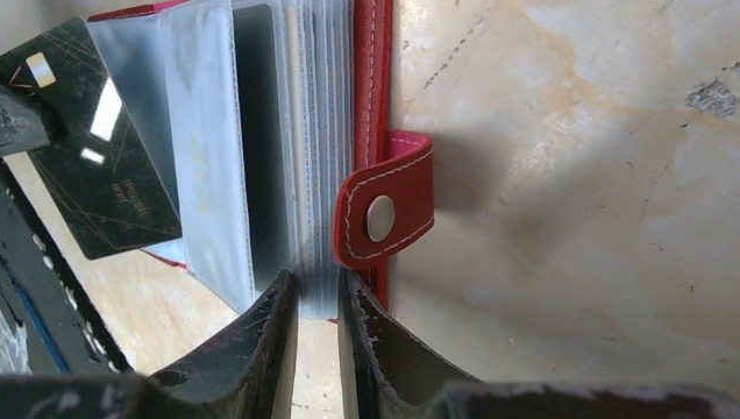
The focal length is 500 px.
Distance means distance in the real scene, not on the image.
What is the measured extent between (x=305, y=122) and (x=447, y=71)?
0.038 m

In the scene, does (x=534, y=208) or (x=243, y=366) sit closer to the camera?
(x=243, y=366)

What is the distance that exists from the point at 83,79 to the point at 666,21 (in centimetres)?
17.5

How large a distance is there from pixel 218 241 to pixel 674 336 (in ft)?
0.400

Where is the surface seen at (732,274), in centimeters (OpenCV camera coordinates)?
(7.0, 1.2, 10.2)

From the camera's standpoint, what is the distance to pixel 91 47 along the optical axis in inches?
6.53

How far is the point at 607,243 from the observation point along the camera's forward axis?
114mm

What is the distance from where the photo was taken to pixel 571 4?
0.352ft

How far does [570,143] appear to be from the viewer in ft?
0.372

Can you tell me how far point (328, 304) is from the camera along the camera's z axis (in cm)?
14.8

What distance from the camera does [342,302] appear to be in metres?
0.132

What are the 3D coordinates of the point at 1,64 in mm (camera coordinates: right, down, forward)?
(-136, -54, 174)

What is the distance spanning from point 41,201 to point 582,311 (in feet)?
1.025

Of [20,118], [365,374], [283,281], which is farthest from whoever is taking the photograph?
[20,118]

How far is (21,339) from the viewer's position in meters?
0.358

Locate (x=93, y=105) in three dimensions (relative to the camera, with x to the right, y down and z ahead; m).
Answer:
(-0.101, -0.038, 0.176)

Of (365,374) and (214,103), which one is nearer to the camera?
(365,374)

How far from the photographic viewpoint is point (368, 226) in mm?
119

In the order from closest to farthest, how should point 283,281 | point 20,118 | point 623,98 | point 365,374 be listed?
point 365,374
point 623,98
point 283,281
point 20,118

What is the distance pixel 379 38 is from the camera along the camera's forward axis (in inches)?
5.08

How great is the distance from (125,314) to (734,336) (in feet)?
0.854

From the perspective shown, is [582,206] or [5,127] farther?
[5,127]

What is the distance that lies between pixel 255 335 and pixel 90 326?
25.5 cm
